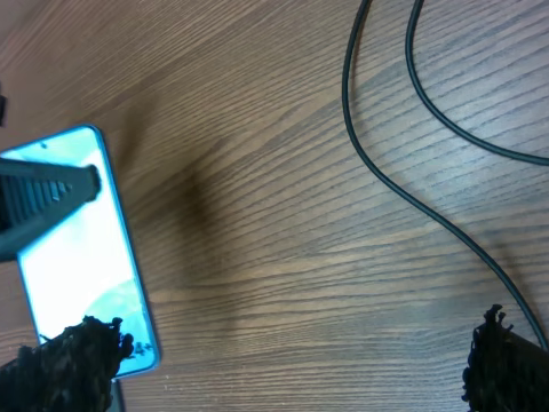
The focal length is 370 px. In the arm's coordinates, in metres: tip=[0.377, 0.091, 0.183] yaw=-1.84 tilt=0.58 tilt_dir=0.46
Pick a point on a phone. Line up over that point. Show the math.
Phone: at (78, 267)
Spot straight below the gripper: (405, 250)
Gap right in the picture ≈ -0.182 m
Gap up in the picture ≈ -0.007 m
Picture right, in the arm's axes = (cos(yaw), sin(yaw)) = (cos(-1.84), sin(-1.84)) = (-0.266, -0.964)
Picture up, in the arm's axes = (-sin(yaw), cos(yaw)) = (0.964, -0.266)
Move = gap right × picture right + gap up × picture up = -0.182 × (-0.266, -0.964) + (-0.007) × (0.964, -0.266) = (0.042, 0.177) m
Goal = tip + move = (0.377, 0.091) + (0.042, 0.177) = (0.419, 0.268) m
Distance to move = √(0.042² + 0.177²) = 0.182 m
Already lined up (within 0.02 m)? 0.182 ≥ 0.02, so no
